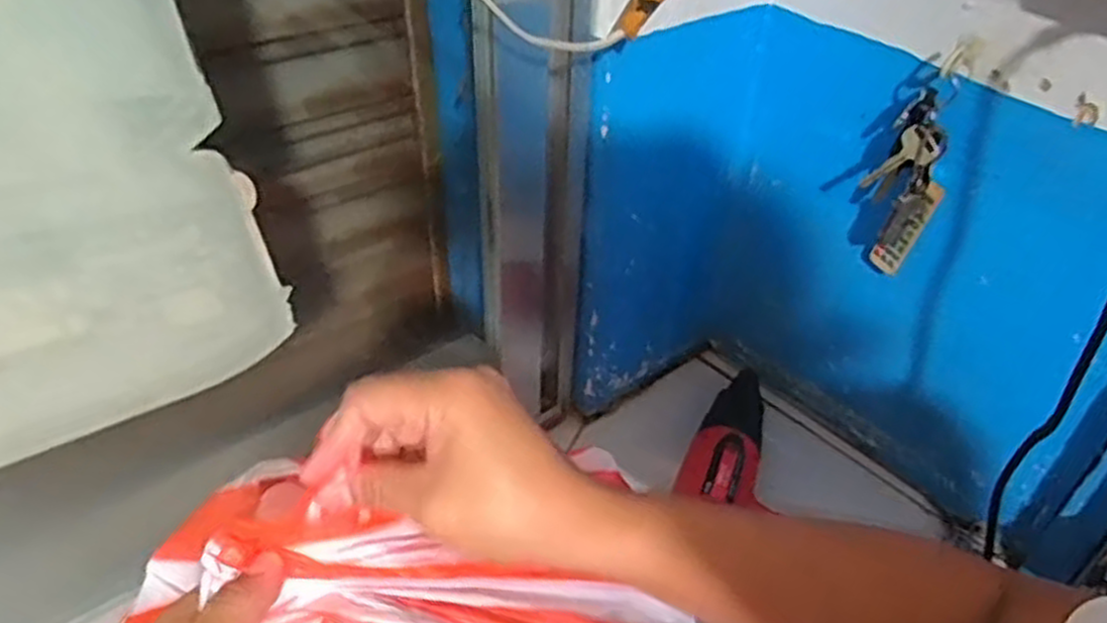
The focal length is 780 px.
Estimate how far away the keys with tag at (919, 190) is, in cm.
62.4
